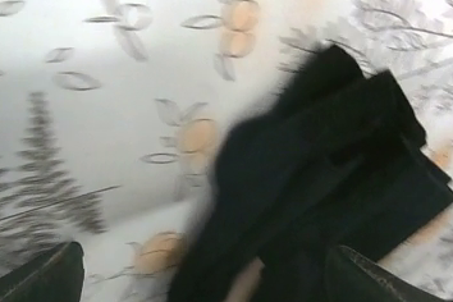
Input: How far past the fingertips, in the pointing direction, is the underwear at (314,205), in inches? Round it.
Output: around 1 in
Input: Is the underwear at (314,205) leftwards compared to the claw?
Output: no
